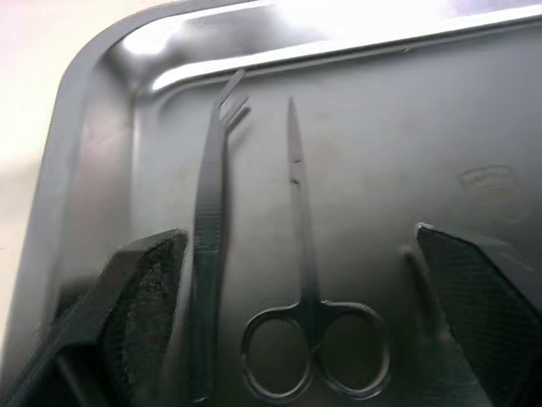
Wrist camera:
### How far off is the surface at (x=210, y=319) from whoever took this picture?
roughly 9.9 centimetres

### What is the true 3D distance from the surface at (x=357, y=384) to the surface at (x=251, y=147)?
roughly 8.8 centimetres

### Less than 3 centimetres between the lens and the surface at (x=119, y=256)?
no

